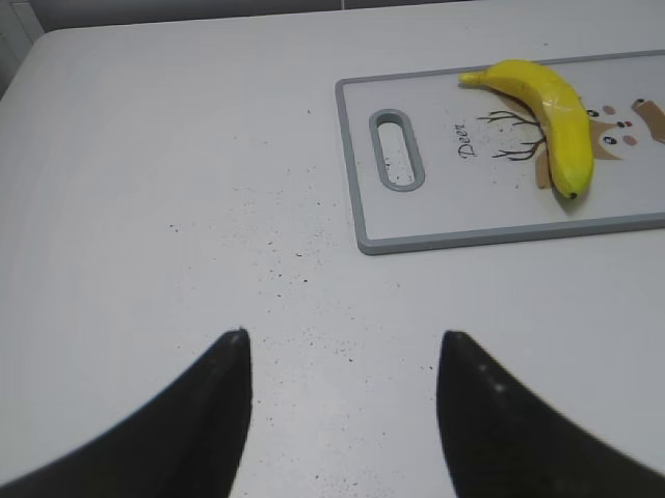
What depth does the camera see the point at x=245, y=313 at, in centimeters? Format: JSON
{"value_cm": 38.1}
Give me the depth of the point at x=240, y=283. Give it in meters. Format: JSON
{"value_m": 0.398}
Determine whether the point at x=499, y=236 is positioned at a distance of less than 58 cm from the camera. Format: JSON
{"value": true}
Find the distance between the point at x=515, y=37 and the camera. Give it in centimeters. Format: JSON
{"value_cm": 59.1}
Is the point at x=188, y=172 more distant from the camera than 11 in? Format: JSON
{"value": true}
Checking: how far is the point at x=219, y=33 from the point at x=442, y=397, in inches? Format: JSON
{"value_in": 23.8}
